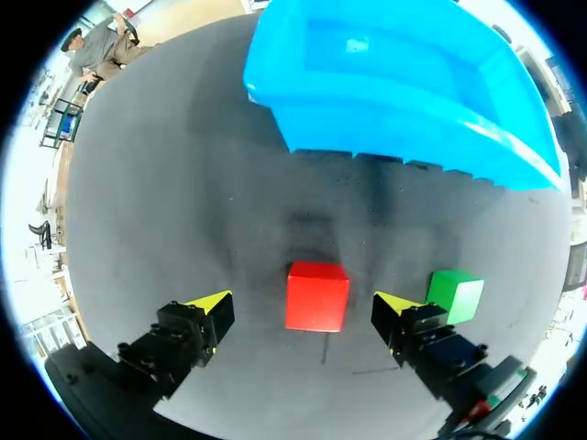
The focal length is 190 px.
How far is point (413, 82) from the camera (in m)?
0.101
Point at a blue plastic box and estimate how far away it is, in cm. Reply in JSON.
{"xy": [404, 78], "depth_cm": 10.1}
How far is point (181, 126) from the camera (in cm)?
11.4
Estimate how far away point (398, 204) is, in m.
0.109
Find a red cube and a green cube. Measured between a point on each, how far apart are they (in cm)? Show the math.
Red cube: at (316, 295), depth ≈ 8.6 cm
Green cube: at (455, 295), depth ≈ 8.2 cm
Difference in the image plane ≈ 8.5 cm
Depth difference = 8.6 − 8.2 = 0.4 cm
Straight-line distance = √(difference in the image plane² + depth difference²) = √(8.5² + 0.4²) = 8.5 cm
